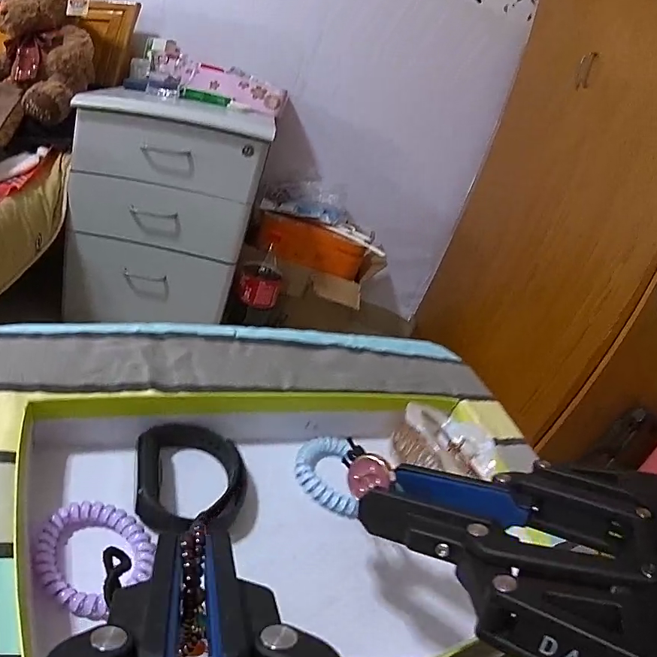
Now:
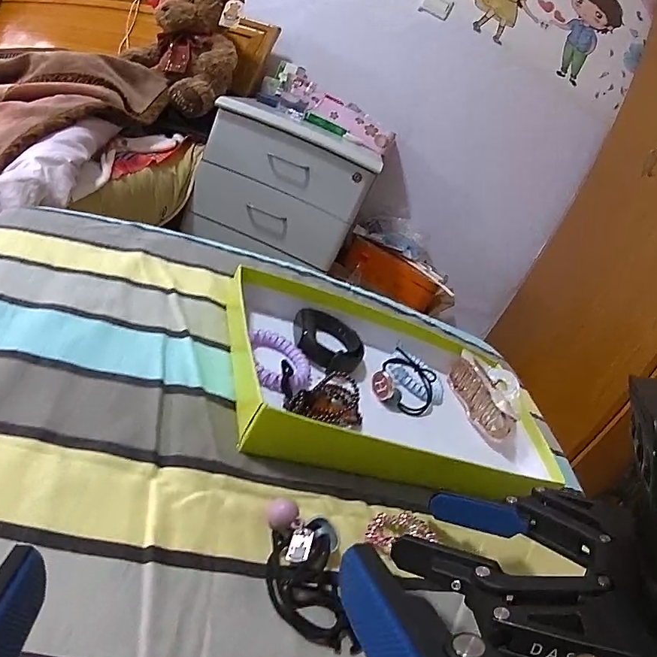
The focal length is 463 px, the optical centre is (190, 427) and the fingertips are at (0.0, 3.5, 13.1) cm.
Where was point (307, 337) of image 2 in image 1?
[143, 499]
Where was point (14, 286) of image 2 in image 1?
out of view
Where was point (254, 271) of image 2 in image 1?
[56, 401]
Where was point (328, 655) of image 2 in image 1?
out of view
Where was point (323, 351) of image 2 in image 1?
[171, 519]
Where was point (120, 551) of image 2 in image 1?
out of view
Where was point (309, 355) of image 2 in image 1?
[153, 525]
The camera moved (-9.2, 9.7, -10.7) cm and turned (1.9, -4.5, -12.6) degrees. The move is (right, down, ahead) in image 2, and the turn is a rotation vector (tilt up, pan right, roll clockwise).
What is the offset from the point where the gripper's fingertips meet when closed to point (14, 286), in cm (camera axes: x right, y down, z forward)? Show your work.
Match in image 1: out of view, so can't triangulate
Depth ≈ 28.3 cm
Right of the camera ≈ -11.7 cm
Down from the camera ≈ -9.4 cm
From the fingertips = (right, down, depth) − fingertips = (-11.7, -9.4, 28.3) − (0.0, 3.5, 13.1) = (-11.7, -12.9, 15.2) cm
Between the fingers? no
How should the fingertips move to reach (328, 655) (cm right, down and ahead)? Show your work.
Match in image 1: out of view, so can't triangulate
Depth ≈ 17.6 cm
Right of the camera ≈ 5.9 cm
Down from the camera ≈ 9.9 cm
From the fingertips = (right, down, depth) − fingertips = (5.9, 9.9, 17.6) − (0.0, 3.5, 13.1) = (5.9, 6.4, 4.5) cm
Between the fingers? no
